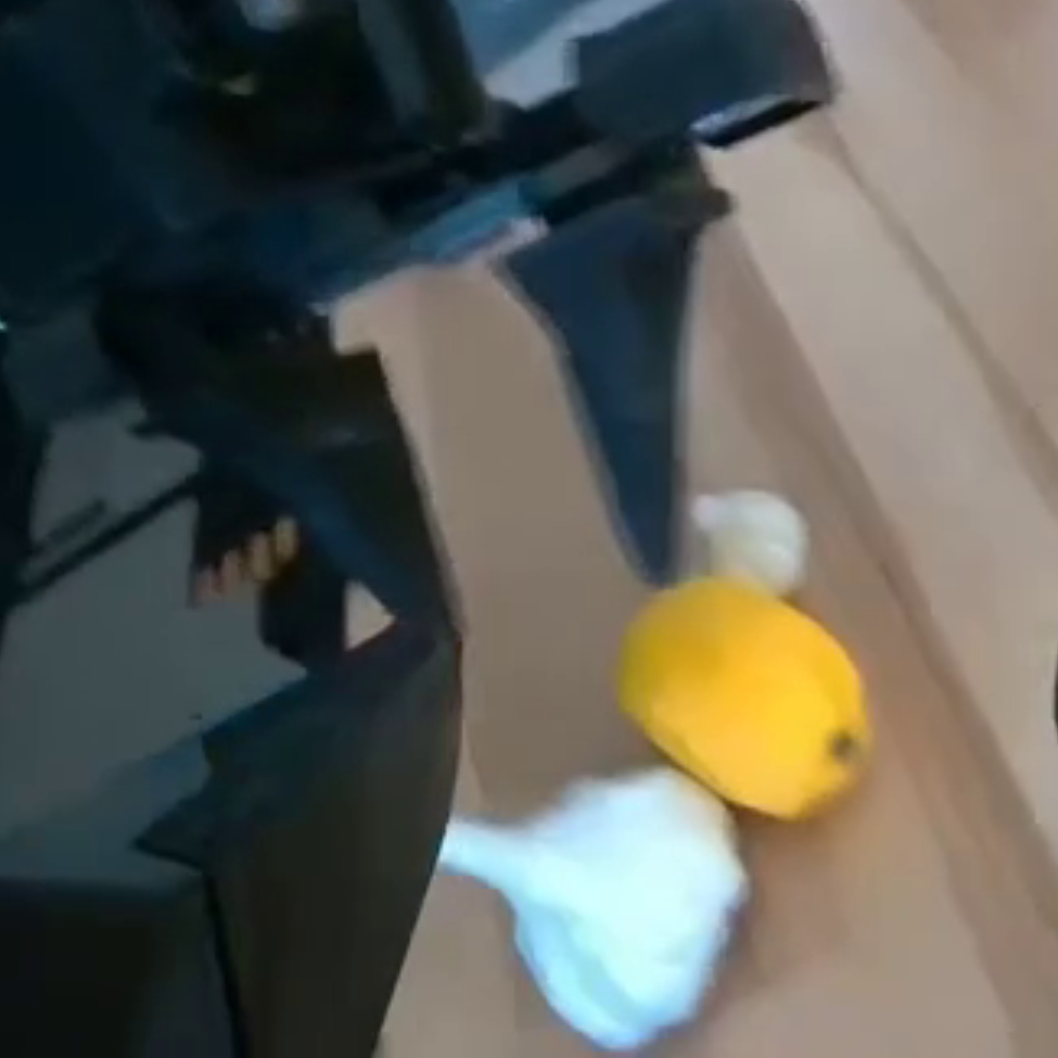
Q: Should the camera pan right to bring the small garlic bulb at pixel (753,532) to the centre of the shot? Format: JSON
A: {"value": "yes"}
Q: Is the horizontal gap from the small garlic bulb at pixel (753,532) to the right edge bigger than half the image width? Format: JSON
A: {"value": "no"}
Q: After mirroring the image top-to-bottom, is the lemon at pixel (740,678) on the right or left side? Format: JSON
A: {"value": "right"}
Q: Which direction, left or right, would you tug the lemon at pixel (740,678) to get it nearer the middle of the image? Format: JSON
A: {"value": "left"}
